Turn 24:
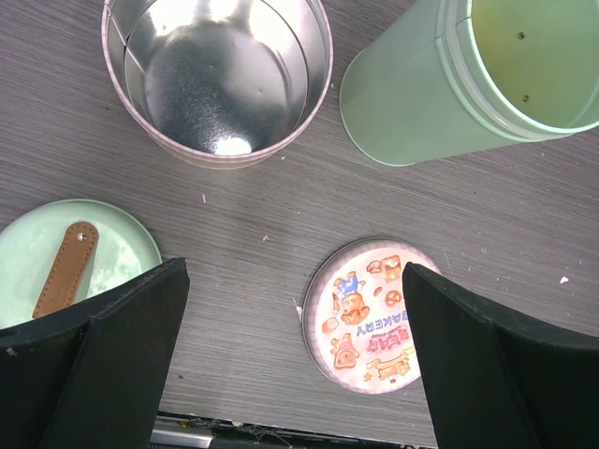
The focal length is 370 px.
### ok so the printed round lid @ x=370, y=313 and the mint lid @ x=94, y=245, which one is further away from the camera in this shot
printed round lid

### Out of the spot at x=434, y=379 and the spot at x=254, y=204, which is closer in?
spot at x=434, y=379

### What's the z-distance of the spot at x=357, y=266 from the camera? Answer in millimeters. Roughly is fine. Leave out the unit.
298

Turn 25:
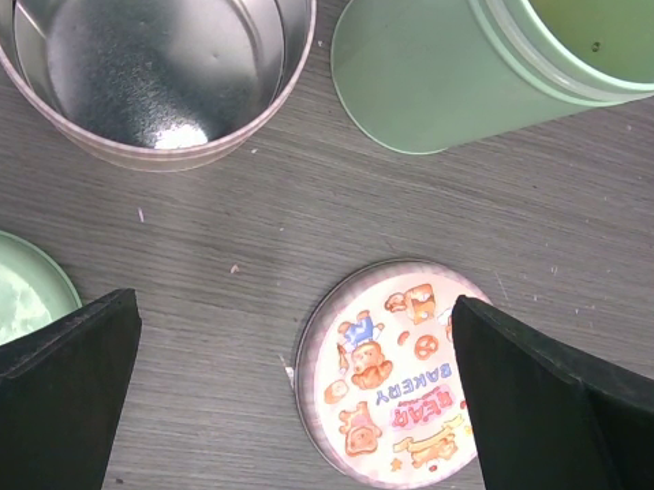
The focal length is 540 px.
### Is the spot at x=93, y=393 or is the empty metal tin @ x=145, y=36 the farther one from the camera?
empty metal tin @ x=145, y=36

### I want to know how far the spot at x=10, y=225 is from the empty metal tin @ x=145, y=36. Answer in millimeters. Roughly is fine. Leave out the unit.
118

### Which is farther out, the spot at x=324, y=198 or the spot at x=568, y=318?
spot at x=568, y=318

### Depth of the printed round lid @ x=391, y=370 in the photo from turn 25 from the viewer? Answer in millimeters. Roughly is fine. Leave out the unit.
306

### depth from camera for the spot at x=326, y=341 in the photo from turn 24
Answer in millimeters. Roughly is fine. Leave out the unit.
296

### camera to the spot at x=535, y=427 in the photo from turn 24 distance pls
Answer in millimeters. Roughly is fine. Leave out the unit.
70

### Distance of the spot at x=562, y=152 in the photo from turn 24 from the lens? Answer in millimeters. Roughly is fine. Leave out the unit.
363

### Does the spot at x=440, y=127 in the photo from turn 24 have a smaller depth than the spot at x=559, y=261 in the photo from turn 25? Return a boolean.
True

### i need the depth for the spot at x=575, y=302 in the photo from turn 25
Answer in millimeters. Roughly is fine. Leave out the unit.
363

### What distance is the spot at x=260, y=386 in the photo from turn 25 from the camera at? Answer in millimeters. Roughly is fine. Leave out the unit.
297

